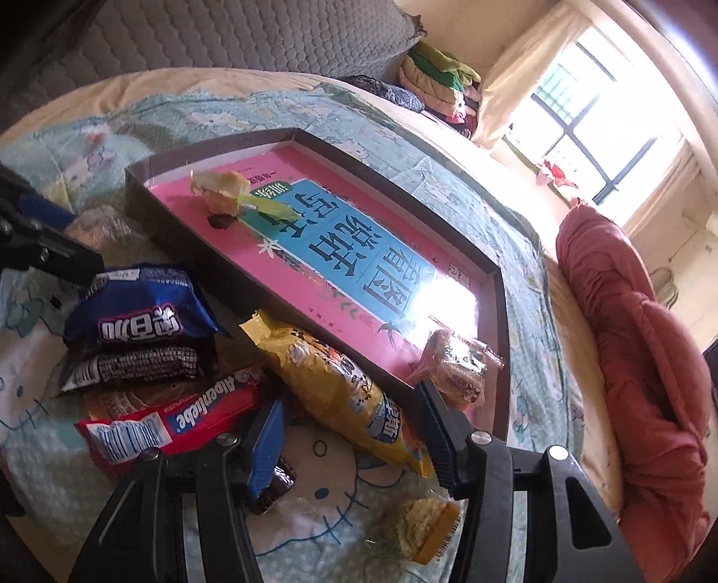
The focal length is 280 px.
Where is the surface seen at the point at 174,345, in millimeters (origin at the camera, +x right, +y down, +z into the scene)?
(-71, 13, 91)

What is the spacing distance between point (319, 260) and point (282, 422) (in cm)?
12.6

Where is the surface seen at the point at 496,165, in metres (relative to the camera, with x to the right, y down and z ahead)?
(0.789, -0.837, 1.240)

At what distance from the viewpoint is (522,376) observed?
25.4 cm

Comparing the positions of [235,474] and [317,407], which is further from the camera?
[317,407]

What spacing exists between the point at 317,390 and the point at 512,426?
0.20 meters

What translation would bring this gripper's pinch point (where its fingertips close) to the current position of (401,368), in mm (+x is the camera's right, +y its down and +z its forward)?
(28, -1, 43)

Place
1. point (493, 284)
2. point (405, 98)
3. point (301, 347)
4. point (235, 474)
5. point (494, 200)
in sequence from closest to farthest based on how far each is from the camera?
point (235, 474), point (301, 347), point (493, 284), point (494, 200), point (405, 98)

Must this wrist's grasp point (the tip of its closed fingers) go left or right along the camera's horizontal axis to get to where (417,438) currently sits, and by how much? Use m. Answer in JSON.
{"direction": "right", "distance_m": 0.029}

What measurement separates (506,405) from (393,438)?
93mm

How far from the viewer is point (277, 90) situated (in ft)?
1.35

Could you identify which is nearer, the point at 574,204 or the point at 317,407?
the point at 317,407

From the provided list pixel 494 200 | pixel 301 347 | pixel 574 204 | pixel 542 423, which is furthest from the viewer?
pixel 574 204

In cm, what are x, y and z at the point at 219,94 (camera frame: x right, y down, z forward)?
(-22.2, -35.8, 30.1)

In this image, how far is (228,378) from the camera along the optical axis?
0.10 metres

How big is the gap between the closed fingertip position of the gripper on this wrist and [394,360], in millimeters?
51

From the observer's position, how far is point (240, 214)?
18.2 centimetres

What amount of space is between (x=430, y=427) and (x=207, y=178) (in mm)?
194

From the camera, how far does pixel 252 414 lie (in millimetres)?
89

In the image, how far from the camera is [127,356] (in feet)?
0.26

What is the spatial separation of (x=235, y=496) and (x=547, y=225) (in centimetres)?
141.5

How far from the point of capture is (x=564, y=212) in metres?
2.09

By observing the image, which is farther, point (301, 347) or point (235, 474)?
point (301, 347)

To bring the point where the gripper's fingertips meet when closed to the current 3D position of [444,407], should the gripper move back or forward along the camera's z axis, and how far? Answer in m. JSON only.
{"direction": "back", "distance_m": 0.039}

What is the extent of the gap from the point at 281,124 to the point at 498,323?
387mm

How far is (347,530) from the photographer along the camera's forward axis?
10.4 cm

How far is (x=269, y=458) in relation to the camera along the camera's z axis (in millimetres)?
80
